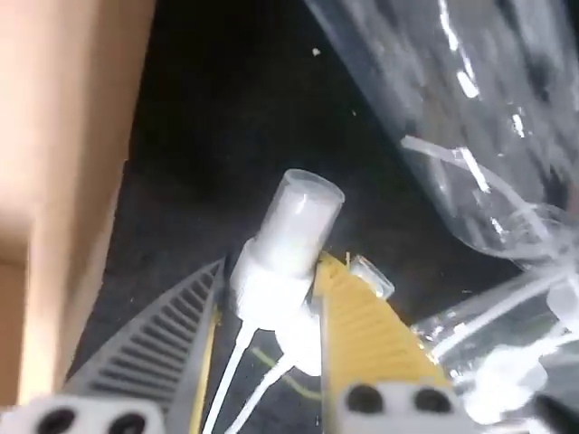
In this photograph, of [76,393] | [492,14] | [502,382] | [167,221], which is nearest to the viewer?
[76,393]

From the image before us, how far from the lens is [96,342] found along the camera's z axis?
17.9cm

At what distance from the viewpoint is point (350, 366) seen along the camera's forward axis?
0.089m

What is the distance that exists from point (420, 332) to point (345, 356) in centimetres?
9.5

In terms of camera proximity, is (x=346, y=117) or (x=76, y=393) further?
(x=346, y=117)

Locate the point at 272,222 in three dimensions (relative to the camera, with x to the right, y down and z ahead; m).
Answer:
(-0.002, 0.003, 0.125)

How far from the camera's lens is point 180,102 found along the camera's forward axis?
13.0 centimetres

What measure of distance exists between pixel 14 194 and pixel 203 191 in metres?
0.071

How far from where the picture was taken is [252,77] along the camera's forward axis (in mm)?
126

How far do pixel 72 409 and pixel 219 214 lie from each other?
8.5 cm

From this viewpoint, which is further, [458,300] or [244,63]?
[458,300]

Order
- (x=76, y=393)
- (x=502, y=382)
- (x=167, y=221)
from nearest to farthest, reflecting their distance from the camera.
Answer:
1. (x=76, y=393)
2. (x=167, y=221)
3. (x=502, y=382)

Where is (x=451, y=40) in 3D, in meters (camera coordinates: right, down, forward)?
(0.050, -0.050, 0.119)

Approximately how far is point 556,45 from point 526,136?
28 mm

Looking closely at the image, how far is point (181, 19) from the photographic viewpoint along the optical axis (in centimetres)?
11.8

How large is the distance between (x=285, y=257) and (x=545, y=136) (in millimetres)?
93

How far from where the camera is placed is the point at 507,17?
0.116 metres

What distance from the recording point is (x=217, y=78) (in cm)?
12.6

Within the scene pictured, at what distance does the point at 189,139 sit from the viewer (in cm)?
13.6

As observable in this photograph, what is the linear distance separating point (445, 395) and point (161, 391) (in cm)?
5.6

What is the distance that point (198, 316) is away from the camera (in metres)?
0.106

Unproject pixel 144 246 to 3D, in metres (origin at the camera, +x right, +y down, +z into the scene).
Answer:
(-0.051, 0.013, 0.155)
